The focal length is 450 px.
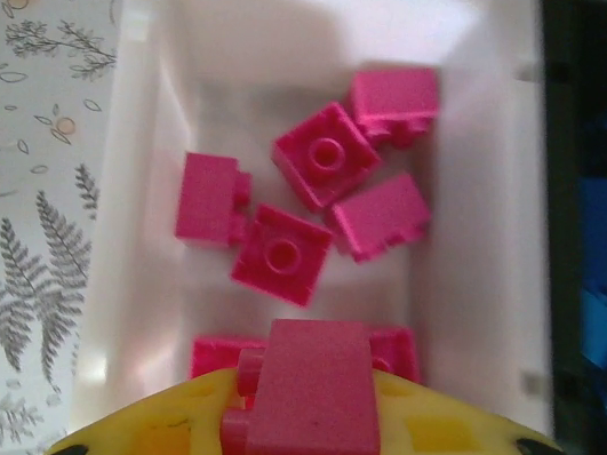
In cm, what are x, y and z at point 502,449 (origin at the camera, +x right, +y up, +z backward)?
(2.7, -3.0, -6.1)

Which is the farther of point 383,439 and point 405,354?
point 405,354

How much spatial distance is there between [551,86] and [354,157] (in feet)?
0.233

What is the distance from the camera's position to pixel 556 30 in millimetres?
134

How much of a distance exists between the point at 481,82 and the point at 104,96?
0.505 feet

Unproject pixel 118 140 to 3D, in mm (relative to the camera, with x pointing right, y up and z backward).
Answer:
(-48, 23, -115)

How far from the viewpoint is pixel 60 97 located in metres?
0.191

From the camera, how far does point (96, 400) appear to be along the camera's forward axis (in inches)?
4.06

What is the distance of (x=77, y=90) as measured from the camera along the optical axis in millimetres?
193

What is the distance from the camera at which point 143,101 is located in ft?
0.386

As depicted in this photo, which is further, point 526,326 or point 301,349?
point 526,326

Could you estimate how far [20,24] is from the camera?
19.4 cm

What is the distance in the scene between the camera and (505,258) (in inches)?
5.05

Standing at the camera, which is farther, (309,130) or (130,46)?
(309,130)

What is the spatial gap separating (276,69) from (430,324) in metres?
0.116

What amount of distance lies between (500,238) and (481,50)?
0.064 meters

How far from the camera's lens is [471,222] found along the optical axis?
14.9 centimetres
